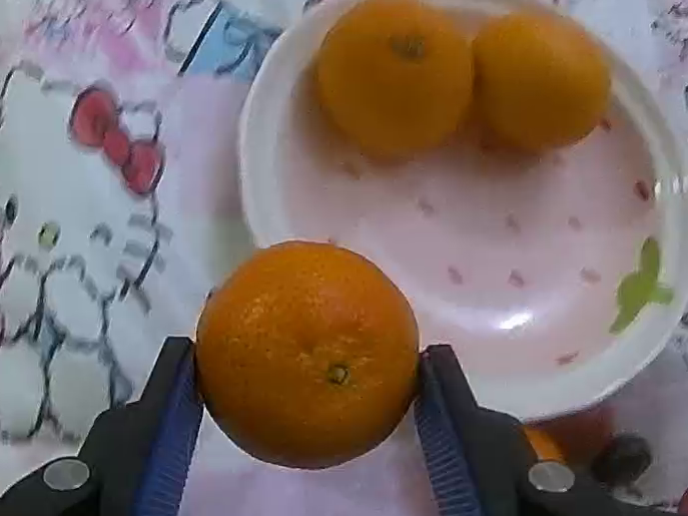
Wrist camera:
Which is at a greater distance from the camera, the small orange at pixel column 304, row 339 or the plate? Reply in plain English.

Of the small orange at pixel column 304, row 339 and the plate, the camera is farther from the plate.

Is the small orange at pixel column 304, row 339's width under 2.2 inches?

yes

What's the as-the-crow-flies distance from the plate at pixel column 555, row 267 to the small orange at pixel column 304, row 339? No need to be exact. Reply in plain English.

The vector from the plate at pixel column 555, row 267 to the small orange at pixel column 304, row 339 has a length of 7 inches.

